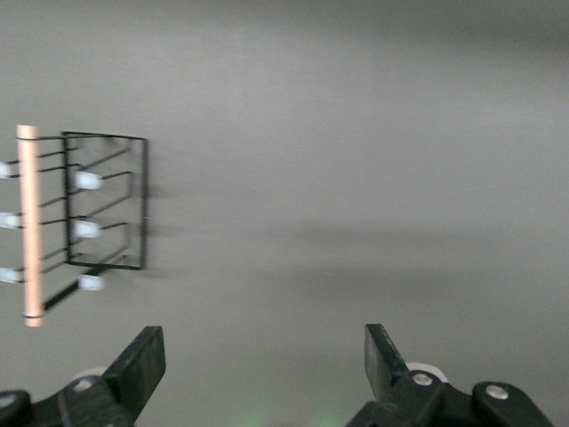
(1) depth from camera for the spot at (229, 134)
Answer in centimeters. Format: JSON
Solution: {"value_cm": 55.0}
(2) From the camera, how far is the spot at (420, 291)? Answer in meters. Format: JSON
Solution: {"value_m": 0.605}
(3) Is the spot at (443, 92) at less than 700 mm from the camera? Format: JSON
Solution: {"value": true}
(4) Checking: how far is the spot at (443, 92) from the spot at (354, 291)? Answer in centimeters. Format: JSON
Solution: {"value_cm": 35.6}
